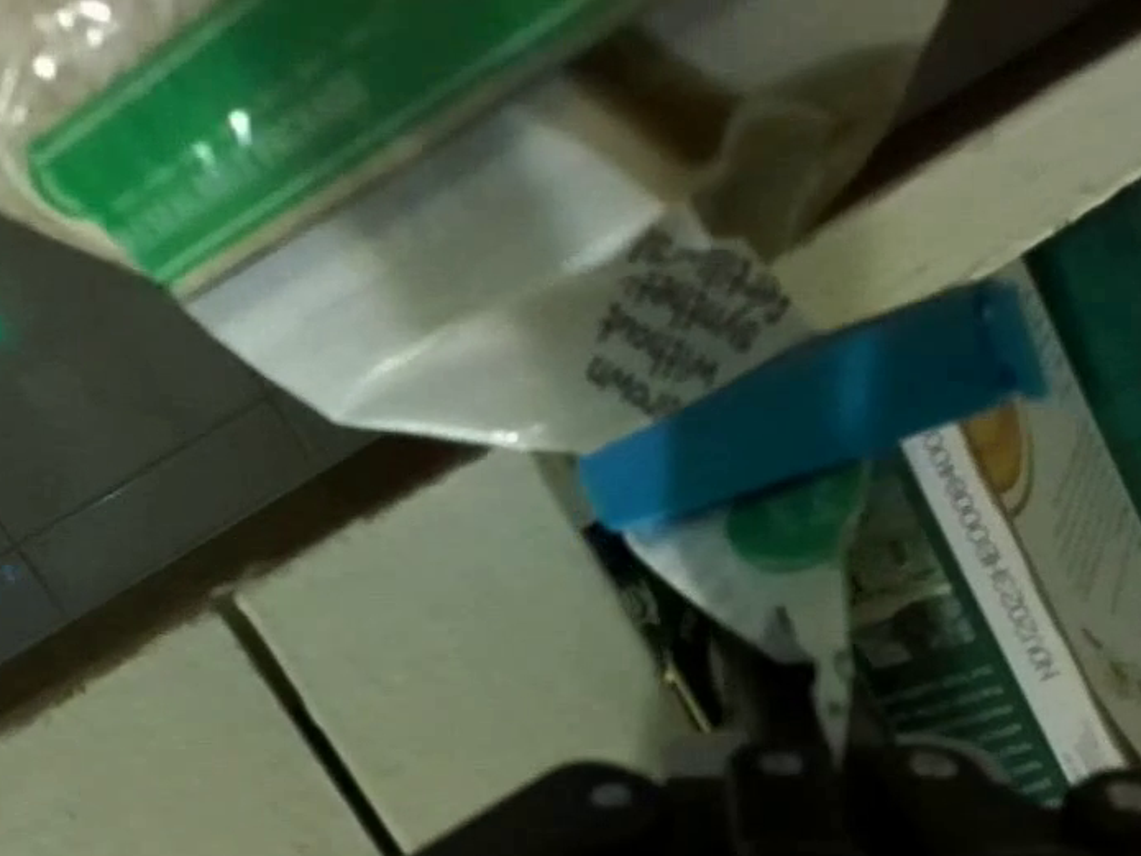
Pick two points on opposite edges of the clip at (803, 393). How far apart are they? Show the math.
Physical span ≈ 1.4 cm
Edges: (788, 347), (830, 470)
Span in pixels = √((830 − 788)² + (470 − 347)²) = 130 px
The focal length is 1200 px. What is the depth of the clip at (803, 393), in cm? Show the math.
Depth = focal length × physical span ÷ span in pixels = 1200 × 1.4 ÷ 130 = 12.9 cm
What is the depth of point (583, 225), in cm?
12.5
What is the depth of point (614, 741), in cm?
17.8
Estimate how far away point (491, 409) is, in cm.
13.9
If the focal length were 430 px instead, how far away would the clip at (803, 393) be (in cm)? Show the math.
Depth = focal length × physical span ÷ span in pixels = 430 × 1.4 ÷ 130 = 4.6 cm
